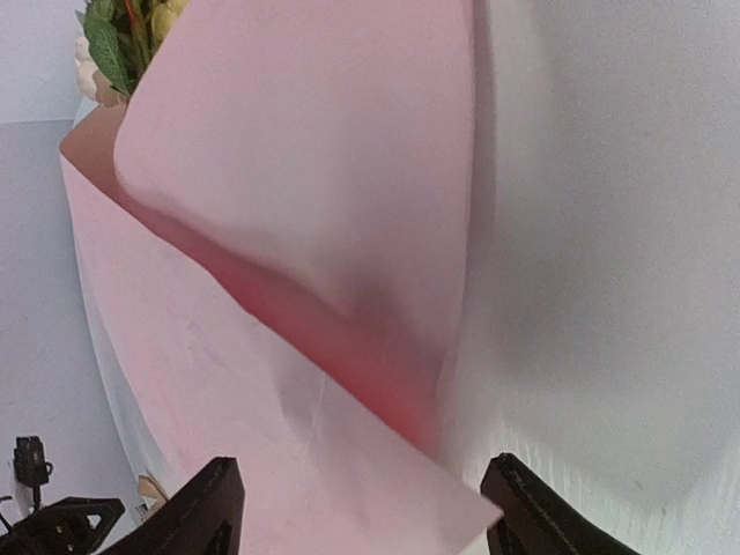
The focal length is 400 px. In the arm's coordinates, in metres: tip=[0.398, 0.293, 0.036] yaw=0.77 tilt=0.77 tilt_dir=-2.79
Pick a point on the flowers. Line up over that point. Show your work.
Flowers: pixel (121, 34)
Spot straight below the gripper: (440, 425)
Error right in the image ≈ -0.113 m
Error up in the image ≈ 0.147 m
Image right, in the arm's axes = (cos(yaw), sin(yaw)) = (cos(0.77), sin(0.77)) = (0.718, 0.696)
Image up, in the arm's axes = (-sin(yaw), cos(yaw)) = (-0.696, 0.718)
Move = error right · image right + error up · image up = -0.113 · (0.718, 0.696) + 0.147 · (-0.696, 0.718) = (-0.183, 0.027) m
Goal = tip + move = (0.398, 0.293) + (-0.183, 0.027) = (0.215, 0.320) m
Length of the move = √((-0.183)² + 0.027²) = 0.185 m
Lined up before moving (within 0.02 m)? 0.185 ≥ 0.02, so no
